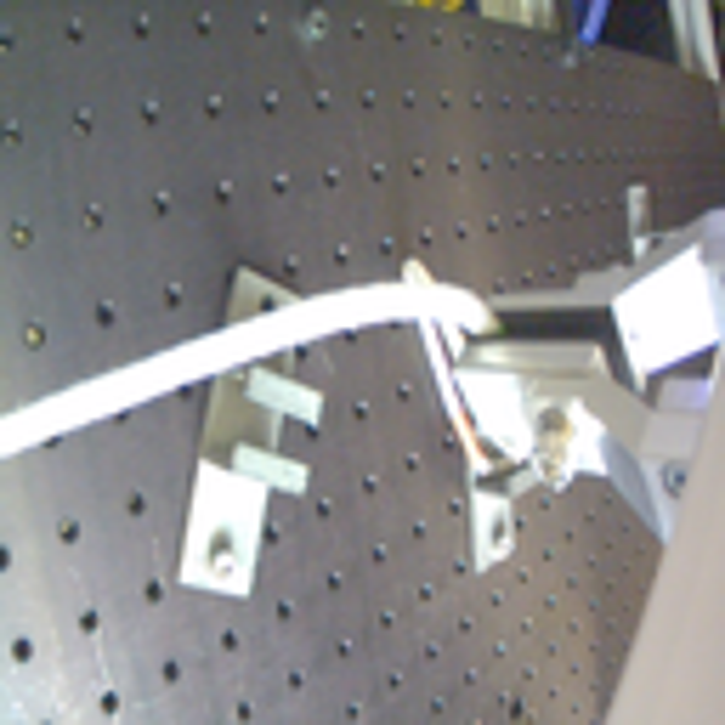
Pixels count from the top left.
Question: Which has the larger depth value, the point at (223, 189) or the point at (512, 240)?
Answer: point at (512, 240)

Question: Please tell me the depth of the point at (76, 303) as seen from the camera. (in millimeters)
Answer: 175

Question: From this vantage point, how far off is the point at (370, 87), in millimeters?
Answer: 248

